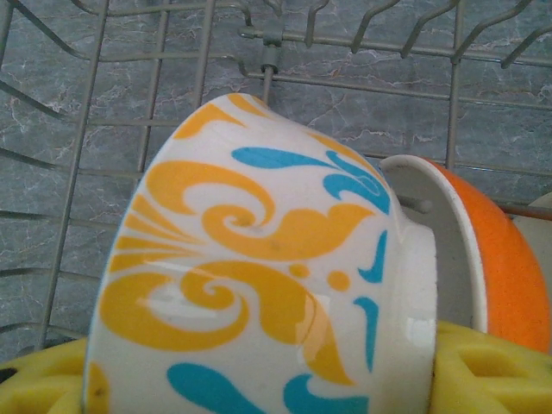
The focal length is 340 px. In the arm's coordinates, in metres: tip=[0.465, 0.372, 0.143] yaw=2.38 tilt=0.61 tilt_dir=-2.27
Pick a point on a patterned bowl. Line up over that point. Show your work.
Patterned bowl: at (259, 285)
Going straight down, the gripper lands at: (280, 330)
Offset right in the picture ~ -0.002 m
Offset up in the picture ~ 0.016 m
Picture right, in the arm's axes = (cos(yaw), sin(yaw)) = (cos(2.38), sin(2.38)) = (-0.724, 0.690)
Picture up, in the arm's axes = (-sin(yaw), cos(yaw)) = (-0.690, -0.724)
Move = offset right * picture right + offset up * picture up = -0.002 * (-0.724, 0.690) + 0.016 * (-0.690, -0.724) = (-0.010, -0.013) m
New position = tip + move = (0.465, 0.372) + (-0.010, -0.013) = (0.455, 0.359) m
Distance to move = sqrt((-0.010)**2 + (-0.013)**2) = 0.016 m
Lined up already (within 0.02 m)? 0.016 < 0.02, so yes
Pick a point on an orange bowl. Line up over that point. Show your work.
Orange bowl: at (509, 276)
Going straight down, the gripper lands at: (280, 330)
Offset right in the picture ~ 0.063 m
Offset up in the picture ~ 0.015 m
Picture right, in the arm's axes = (cos(yaw), sin(yaw)) = (cos(2.38), sin(2.38)) = (-0.724, 0.690)
Picture up, in the arm's axes = (-sin(yaw), cos(yaw)) = (-0.690, -0.724)
Move = offset right * picture right + offset up * picture up = 0.063 * (-0.724, 0.690) + 0.015 * (-0.690, -0.724) = (-0.056, 0.033) m
New position = tip + move = (0.465, 0.372) + (-0.056, 0.033) = (0.409, 0.405) m
Distance to move = sqrt((-0.056)**2 + 0.033**2) = 0.065 m
Lined up already (within 0.02 m)? 0.065 >= 0.02, so no
